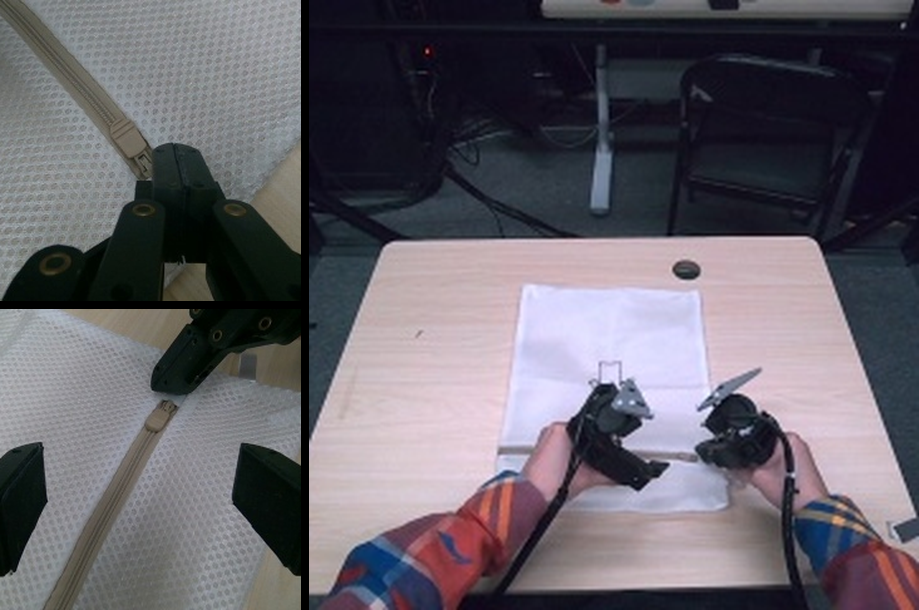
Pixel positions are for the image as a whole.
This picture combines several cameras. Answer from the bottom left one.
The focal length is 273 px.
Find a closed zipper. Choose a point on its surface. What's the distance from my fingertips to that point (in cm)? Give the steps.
Where the fingertips would meet: pixel (146, 477), depth: about 11.4 cm
Closed zipper: pixel (108, 510), depth: about 14.7 cm
Forward = object depth - fingertip depth = 14.7 - 11.4 = 3.3 cm
Right of the fingertips: about -1.7 cm
Down from the fingertips: about 2.0 cm
Distance = sqrt(forward^2 + right^2 + down^2) = sqrt(3.3^2 + (-1.7)^2 + 2.0^2) = 4.2 cm
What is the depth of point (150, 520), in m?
0.15
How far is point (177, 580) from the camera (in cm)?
13.6
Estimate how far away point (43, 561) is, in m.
0.14
